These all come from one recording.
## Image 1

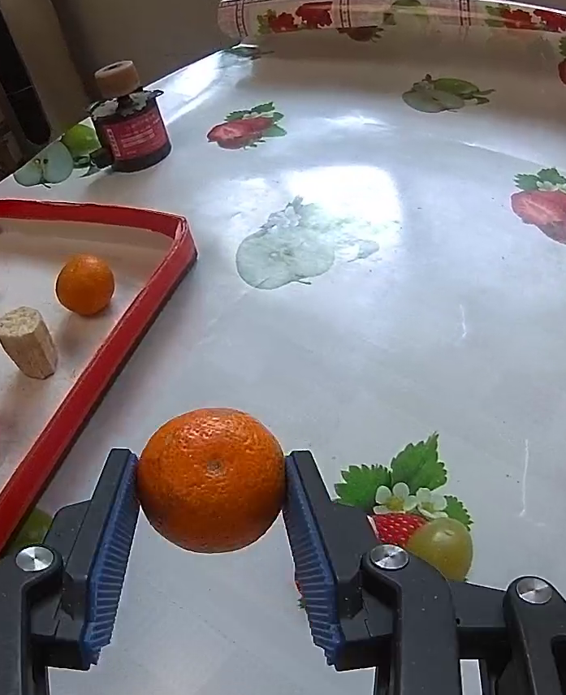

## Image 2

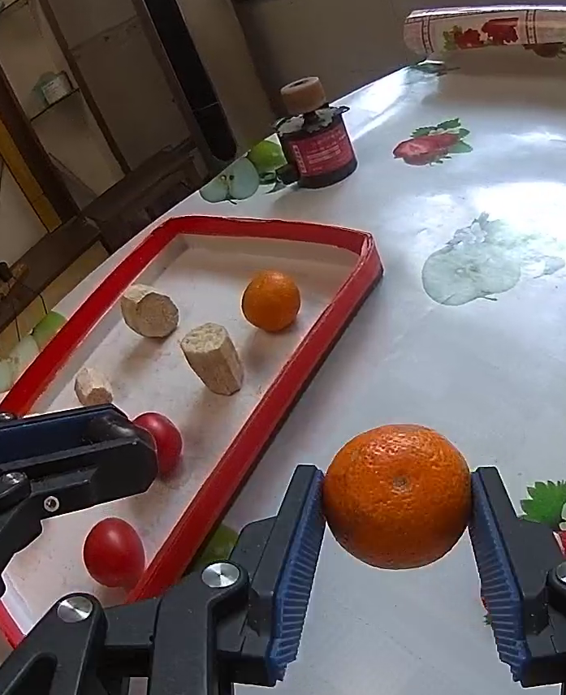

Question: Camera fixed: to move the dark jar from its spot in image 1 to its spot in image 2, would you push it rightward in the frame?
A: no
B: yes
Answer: B: yes

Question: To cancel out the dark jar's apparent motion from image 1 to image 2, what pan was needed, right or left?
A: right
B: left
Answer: A: right

